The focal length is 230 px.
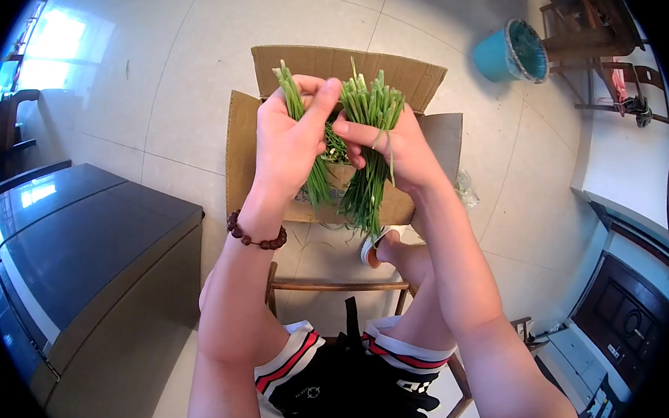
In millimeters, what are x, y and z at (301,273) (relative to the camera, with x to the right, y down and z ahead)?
(-134, 267, 927)

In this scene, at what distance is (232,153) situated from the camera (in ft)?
1.152

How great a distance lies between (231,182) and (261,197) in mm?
184

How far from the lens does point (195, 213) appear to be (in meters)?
0.738

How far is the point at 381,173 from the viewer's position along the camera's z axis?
266mm

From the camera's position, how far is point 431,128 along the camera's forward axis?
0.453 metres

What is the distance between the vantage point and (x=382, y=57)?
1.119 ft

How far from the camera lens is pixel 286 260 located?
0.904 m

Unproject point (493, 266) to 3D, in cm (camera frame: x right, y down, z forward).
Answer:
(83.0, 30.8, 98.3)

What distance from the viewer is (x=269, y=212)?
218mm

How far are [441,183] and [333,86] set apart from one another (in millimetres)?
151

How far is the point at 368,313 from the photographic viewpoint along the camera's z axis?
1103 mm

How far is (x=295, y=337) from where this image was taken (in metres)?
0.403

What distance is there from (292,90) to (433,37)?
2.867 ft

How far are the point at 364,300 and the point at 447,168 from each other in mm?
866

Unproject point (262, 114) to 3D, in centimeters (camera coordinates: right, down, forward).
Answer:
(-6.8, -9.0, 20.2)
